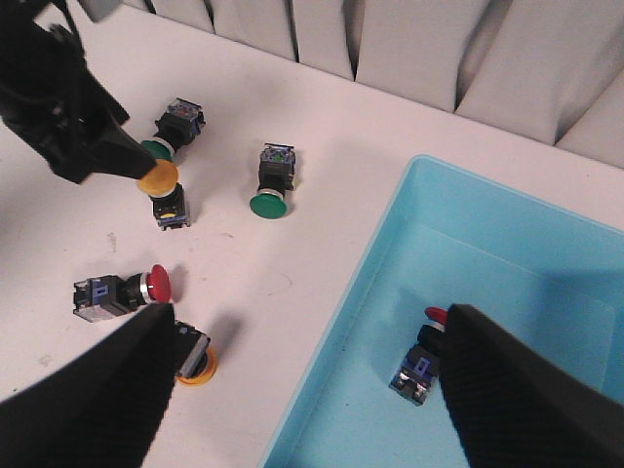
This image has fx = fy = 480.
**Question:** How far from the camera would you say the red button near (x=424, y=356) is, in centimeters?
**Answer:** roughly 40.0 cm

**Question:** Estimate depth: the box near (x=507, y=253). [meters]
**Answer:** roughly 0.473 m

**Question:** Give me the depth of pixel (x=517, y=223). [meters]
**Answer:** roughly 0.431 m

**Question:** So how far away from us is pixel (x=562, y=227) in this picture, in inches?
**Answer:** roughly 16.0 in

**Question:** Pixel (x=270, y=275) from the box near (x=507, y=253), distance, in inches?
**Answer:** roughly 9.2 in

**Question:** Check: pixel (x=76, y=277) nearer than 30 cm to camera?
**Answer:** no

